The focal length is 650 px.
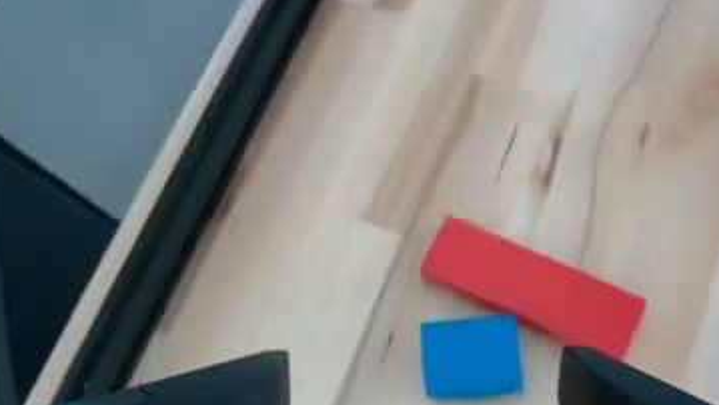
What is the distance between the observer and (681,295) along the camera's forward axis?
0.884 ft

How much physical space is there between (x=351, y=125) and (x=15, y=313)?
0.500m

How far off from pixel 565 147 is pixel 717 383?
12.2 cm

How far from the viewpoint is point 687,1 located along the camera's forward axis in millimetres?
328

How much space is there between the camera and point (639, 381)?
0.086 m

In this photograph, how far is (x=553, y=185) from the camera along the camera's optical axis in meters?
0.301

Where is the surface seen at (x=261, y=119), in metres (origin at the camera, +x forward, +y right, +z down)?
(0.347, -0.051, -0.043)

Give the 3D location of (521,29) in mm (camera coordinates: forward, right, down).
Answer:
(340, 83, -87)

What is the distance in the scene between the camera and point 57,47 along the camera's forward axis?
1.609m

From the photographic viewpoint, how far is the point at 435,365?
0.256 m

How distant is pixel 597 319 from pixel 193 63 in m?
1.373

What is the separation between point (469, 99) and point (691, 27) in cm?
11.2

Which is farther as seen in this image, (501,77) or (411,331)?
(501,77)

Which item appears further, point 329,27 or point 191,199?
point 329,27

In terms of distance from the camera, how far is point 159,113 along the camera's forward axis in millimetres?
1457

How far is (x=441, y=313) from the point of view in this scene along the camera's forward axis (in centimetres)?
28.6

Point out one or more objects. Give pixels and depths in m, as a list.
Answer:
- blue cube [469, 357]: 0.255 m
- red bar [533, 285]: 0.269 m

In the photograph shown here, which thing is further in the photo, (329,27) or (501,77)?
(329,27)
